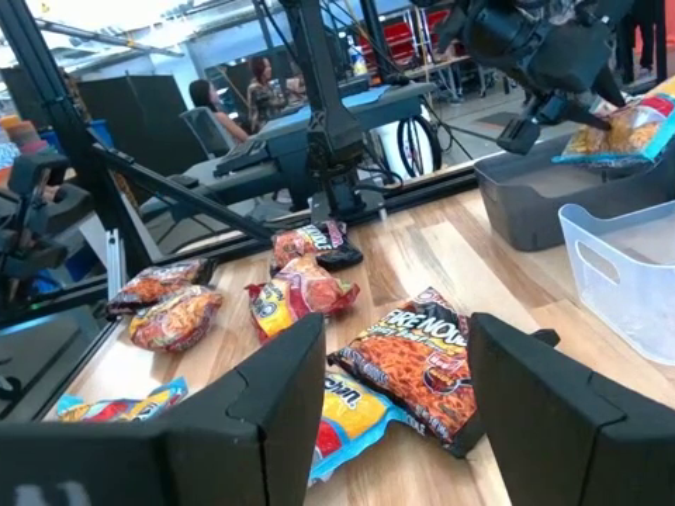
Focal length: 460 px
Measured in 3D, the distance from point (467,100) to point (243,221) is 453.9 centimetres.
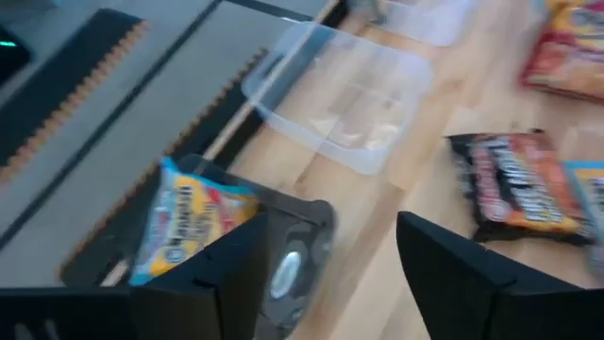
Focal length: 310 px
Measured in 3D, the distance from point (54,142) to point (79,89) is 36.4 centimetres.
